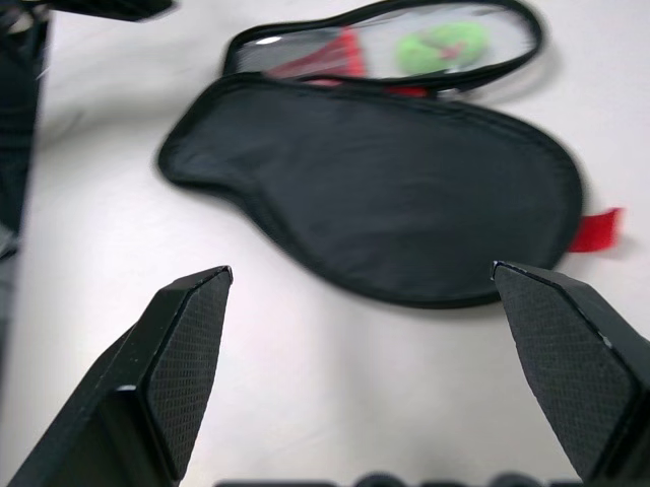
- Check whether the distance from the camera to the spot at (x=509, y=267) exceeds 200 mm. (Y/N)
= N
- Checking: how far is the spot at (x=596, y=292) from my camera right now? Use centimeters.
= 7.5
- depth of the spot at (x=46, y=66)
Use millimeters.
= 396
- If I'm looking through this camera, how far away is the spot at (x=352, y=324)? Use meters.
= 0.196
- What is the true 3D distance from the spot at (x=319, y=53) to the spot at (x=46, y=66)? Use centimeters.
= 27.7
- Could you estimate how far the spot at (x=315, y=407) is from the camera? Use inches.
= 6.8
